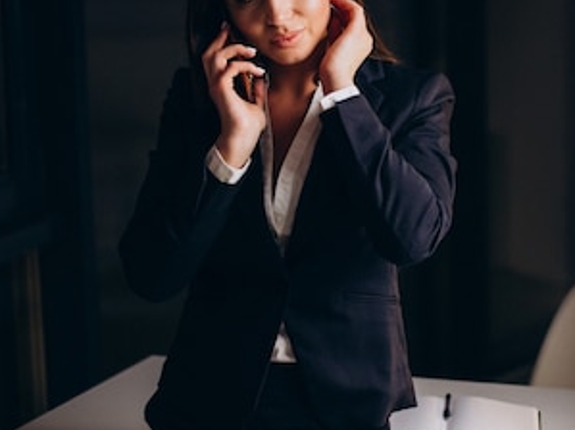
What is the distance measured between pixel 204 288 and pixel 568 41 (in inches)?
128

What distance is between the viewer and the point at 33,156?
3.06 m

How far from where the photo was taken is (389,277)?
187 cm

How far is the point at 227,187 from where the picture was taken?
1777 millimetres

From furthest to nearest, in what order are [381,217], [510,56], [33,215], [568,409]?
[510,56], [33,215], [568,409], [381,217]

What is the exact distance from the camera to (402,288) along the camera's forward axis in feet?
14.1

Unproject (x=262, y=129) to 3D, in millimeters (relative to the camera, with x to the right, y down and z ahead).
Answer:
(-37, -128, 1824)

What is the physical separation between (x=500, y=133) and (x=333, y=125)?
2.86 metres

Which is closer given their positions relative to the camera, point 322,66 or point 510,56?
point 322,66

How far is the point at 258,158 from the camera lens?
6.12 ft

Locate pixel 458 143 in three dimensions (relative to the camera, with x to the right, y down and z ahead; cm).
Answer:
(61, -26, 431)

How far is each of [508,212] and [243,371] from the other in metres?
2.97

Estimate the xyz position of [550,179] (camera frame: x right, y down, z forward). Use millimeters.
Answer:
(1039, -140, 4772)

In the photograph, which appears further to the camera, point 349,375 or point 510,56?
point 510,56

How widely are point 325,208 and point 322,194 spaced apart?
0.07ft

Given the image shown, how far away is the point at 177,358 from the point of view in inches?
74.2

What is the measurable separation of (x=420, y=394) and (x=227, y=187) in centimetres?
81

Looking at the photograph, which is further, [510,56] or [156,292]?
[510,56]

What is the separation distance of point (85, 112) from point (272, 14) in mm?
1338

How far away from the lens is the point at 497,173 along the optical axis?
4523 mm

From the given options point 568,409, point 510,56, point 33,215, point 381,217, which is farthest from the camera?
point 510,56

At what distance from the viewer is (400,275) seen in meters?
4.24

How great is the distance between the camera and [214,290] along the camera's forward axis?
1.85 metres
